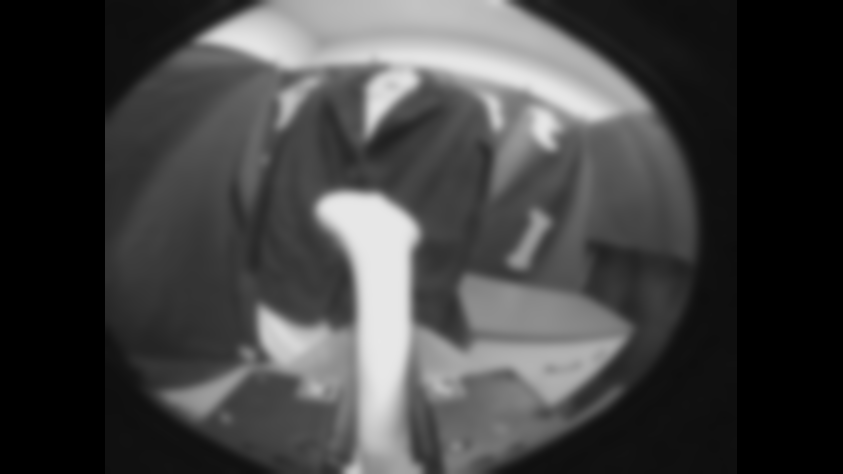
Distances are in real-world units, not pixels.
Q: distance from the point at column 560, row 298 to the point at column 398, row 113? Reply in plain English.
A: Straight line: 62.9 centimeters.
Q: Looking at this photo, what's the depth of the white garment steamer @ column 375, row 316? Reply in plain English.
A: Looks like 10.8 centimeters.
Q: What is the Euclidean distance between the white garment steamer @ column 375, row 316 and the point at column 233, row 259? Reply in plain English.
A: Approximately 110.1 centimeters.
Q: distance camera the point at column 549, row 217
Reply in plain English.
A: Close to 85.8 centimeters.
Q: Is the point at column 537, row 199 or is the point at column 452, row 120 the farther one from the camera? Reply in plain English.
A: The point at column 537, row 199 is further away.
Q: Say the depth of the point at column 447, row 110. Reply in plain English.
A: The depth is 34.2 centimeters.
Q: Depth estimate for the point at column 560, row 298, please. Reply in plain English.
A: Somewhere near 48.4 centimeters.
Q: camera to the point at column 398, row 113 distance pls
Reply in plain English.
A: Close to 31.5 centimeters.
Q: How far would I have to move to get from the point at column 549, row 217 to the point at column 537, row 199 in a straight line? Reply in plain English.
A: My estimate is 11.8 centimeters.
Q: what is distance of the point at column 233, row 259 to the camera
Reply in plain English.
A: Roughly 75.5 centimeters from the viewpoint.
